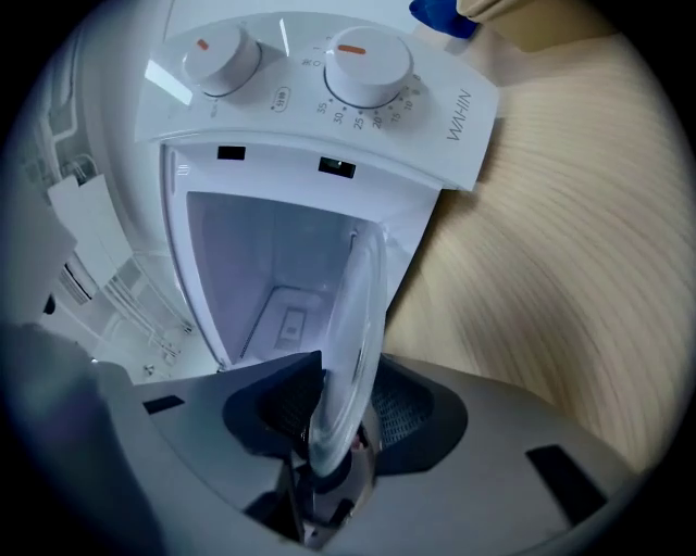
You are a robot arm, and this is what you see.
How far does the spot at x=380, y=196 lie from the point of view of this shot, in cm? 12.3 cm
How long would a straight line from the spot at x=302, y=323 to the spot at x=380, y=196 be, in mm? 360 mm
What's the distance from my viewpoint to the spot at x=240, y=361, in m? 0.257 m
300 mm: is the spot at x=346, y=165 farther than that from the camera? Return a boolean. false
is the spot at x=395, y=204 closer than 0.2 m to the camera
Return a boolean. true
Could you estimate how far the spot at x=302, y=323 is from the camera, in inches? 15.7 in
